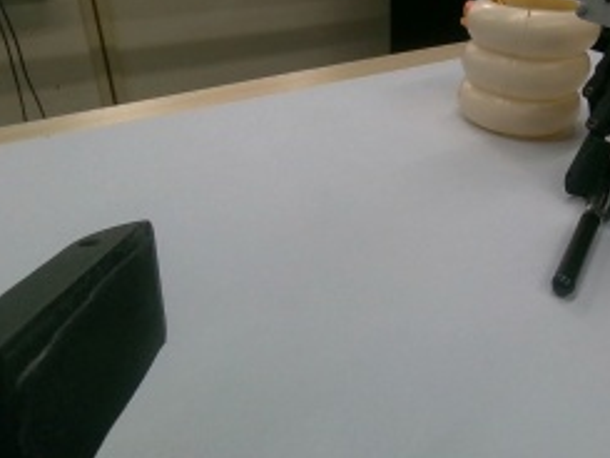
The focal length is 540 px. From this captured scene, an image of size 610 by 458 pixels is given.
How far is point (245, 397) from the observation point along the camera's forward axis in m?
0.22

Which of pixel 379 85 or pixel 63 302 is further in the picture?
pixel 379 85

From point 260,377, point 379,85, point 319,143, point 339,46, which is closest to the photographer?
point 260,377

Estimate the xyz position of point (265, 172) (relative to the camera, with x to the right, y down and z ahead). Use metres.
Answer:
(-0.026, -0.039, 0.376)

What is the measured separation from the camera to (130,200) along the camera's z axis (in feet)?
1.15

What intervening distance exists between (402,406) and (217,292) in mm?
108

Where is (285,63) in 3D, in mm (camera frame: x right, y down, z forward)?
(-63, -555, 1803)

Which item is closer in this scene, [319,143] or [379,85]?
[319,143]

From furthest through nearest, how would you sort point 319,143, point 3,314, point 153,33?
1. point 153,33
2. point 319,143
3. point 3,314

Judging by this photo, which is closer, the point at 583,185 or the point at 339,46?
the point at 583,185

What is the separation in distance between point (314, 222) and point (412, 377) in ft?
0.41

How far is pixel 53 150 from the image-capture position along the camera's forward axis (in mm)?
412

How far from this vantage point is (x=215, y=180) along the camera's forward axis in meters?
0.37

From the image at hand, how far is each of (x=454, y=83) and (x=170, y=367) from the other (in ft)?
1.36

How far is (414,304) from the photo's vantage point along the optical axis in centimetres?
26.2

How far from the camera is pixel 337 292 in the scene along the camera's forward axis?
0.27 meters

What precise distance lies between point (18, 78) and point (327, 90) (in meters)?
1.16

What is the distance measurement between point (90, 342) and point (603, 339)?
0.23 meters

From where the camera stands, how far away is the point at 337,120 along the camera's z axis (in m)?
0.45

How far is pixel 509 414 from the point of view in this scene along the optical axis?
0.684 ft

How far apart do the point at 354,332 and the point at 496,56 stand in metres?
0.26

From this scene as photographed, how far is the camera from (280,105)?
482 mm

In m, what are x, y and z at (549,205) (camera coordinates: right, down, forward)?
(0.157, -0.015, 0.333)
